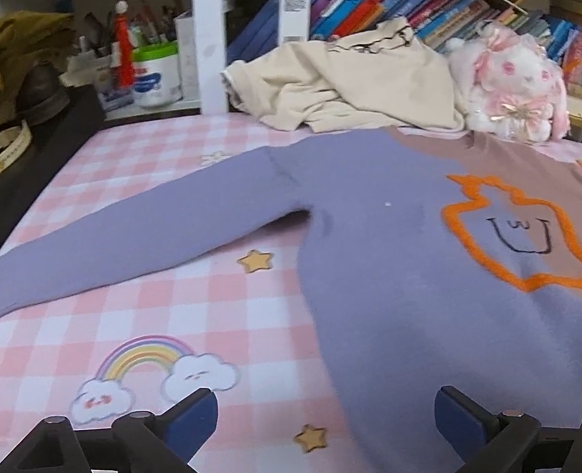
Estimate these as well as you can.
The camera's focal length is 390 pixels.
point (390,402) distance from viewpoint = 0.18 m
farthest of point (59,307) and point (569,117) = Point (569,117)
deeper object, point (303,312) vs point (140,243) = Point (140,243)
